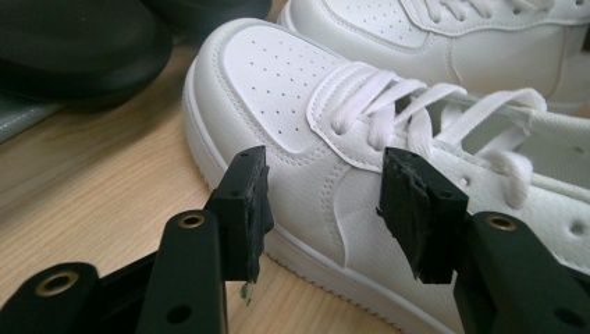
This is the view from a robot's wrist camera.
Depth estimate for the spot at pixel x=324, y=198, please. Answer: The camera is 123 millimeters from the spot at pixel x=324, y=198.
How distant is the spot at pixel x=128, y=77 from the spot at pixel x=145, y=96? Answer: Looks like 37 millimeters.
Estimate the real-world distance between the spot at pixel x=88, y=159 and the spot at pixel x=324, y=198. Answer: Estimated: 125 millimeters.
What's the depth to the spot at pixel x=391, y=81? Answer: The camera is 136 millimeters from the spot at pixel x=391, y=81.
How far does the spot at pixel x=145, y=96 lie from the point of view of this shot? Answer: It's roughly 184 millimeters from the lens.
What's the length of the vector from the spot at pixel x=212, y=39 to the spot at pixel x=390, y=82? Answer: Best guess: 90 millimeters.
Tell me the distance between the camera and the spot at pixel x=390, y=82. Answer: Around 135 millimeters.
